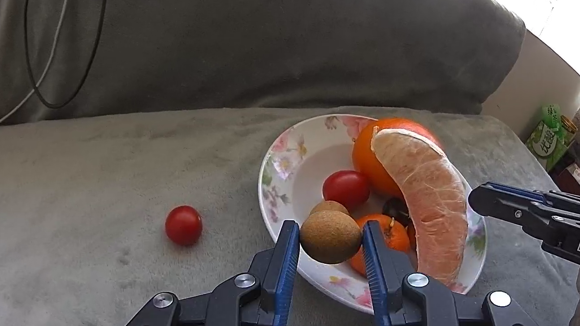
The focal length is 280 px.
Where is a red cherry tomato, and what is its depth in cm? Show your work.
Pixel: (346, 188)
Endpoints: (326, 178), (367, 199)
Size in pixels = √((367 - 326)² + (199 - 178)²) = 46 px
Real size ≈ 3.3 cm
Depth = focal length × real size / size in pixels = 280 × 3.3 / 46 = 20.1 cm
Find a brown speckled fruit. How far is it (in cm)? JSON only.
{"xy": [331, 236], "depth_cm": 11.2}
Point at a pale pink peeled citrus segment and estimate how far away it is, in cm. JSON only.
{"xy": [431, 200], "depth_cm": 16.2}
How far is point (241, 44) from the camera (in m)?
0.241
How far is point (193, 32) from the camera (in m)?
0.211
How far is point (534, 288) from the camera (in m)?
0.190
